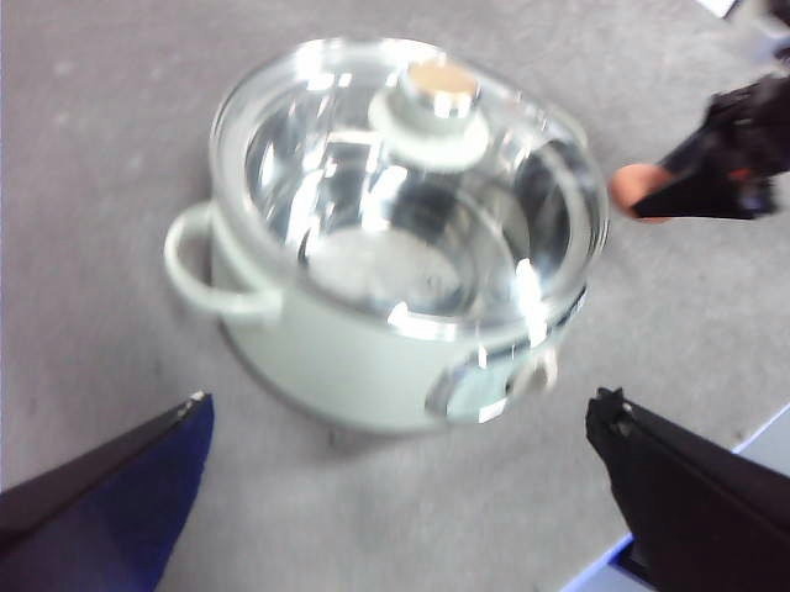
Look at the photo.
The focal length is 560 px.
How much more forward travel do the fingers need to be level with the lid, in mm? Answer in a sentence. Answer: It's 325 mm.
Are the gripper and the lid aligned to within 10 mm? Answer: no
